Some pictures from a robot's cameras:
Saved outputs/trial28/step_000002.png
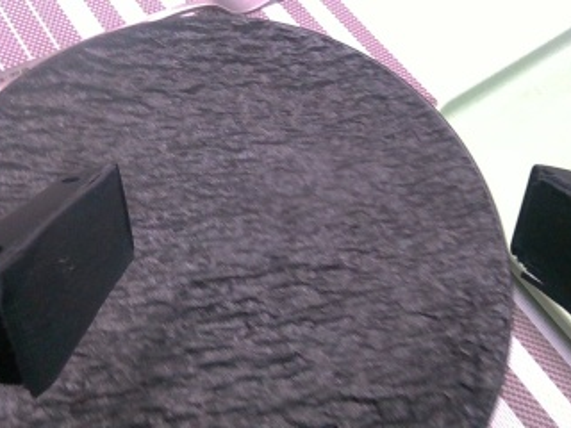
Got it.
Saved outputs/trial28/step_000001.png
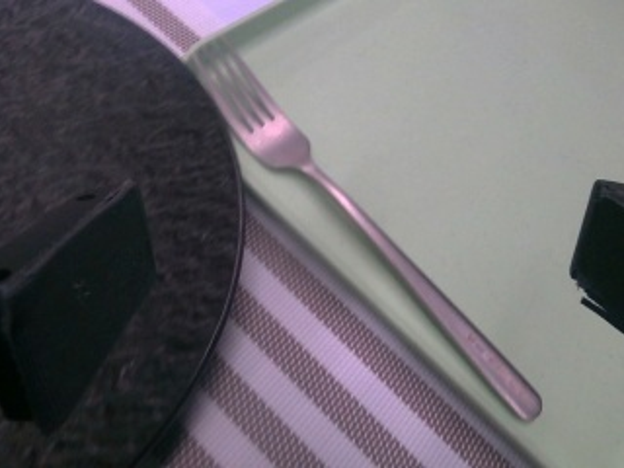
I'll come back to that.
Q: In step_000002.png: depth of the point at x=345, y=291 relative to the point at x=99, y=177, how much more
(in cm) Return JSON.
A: {"answer_cm": 7.4}
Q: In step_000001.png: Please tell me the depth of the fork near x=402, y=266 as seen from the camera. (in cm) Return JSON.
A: {"answer_cm": 16.9}
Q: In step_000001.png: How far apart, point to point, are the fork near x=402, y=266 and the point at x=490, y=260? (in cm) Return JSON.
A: {"answer_cm": 4.3}
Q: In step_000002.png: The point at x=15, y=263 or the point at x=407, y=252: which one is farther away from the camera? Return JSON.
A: {"answer": "point at x=407, y=252"}
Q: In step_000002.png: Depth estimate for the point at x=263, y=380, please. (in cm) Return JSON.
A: {"answer_cm": 13.5}
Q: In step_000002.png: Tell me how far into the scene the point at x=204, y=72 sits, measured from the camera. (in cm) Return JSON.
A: {"answer_cm": 17.0}
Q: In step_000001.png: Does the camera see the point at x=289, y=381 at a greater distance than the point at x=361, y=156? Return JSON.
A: {"answer": false}
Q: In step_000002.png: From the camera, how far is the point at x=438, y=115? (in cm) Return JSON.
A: {"answer_cm": 17.1}
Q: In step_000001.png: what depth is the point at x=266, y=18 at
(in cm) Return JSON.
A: {"answer_cm": 20.9}
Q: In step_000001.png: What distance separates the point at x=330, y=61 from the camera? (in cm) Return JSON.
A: {"answer_cm": 21.3}
